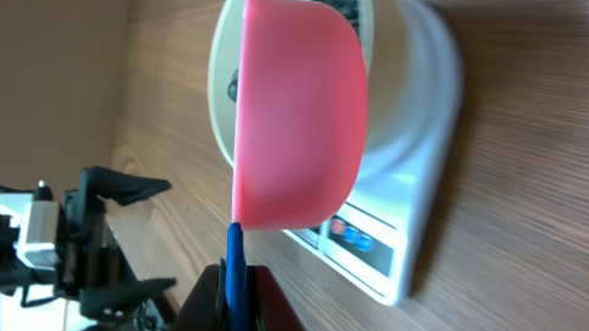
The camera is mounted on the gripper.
<question>How much length does the pink scoop have?
A) 7 centimetres
B) 4 centimetres
C) 12 centimetres
D) 20 centimetres</question>
<answer>A</answer>
